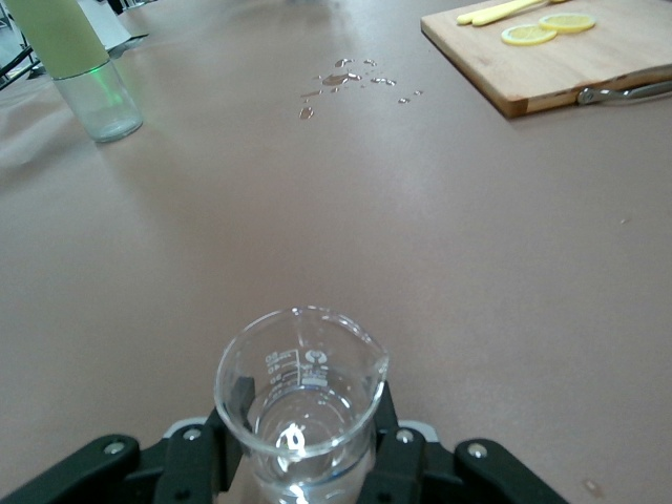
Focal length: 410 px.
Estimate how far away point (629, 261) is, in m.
0.23
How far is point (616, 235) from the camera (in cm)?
24.2
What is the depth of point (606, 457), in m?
0.16
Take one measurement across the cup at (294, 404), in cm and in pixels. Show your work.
True size: about 5.2 cm
Endpoints: (214, 393), (372, 416)
Apparent size = sqrt((372 - 214)^2 + (416 - 393)^2) = 160 px
